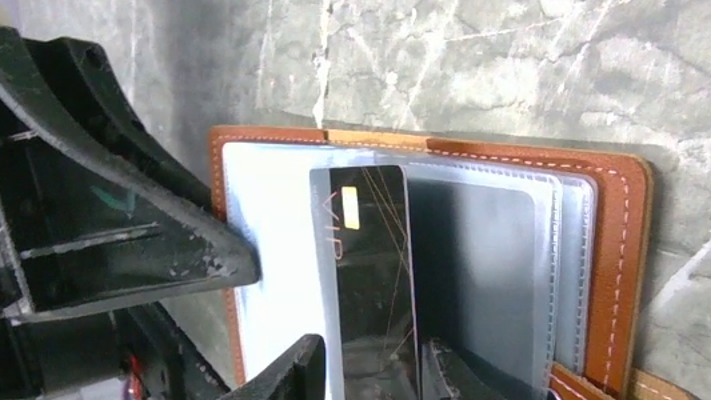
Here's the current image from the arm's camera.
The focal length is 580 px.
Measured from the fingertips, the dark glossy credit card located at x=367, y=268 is 2.1 centimetres away.
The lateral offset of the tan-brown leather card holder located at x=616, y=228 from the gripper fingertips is 4.7 centimetres right.
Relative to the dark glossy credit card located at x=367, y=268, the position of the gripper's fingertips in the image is lower.
